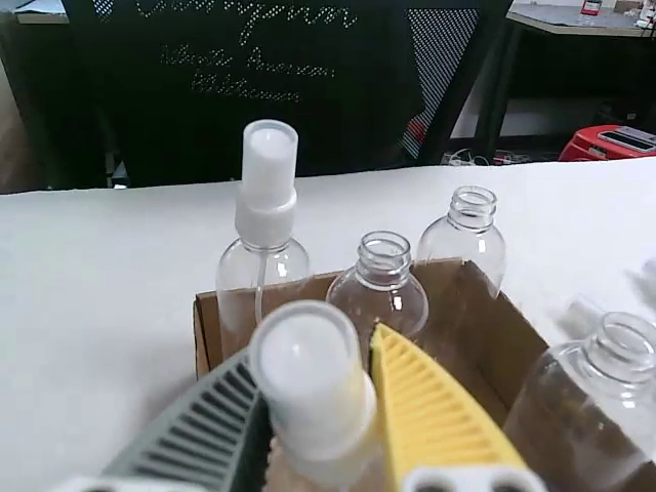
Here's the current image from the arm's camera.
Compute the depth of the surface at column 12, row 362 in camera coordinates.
Roughly 25.5 cm from the viewpoint.

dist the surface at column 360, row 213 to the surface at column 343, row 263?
I'd say 8.0 cm.

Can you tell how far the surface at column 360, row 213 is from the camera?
It's 41.5 cm away.

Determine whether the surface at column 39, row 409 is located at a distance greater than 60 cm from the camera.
no

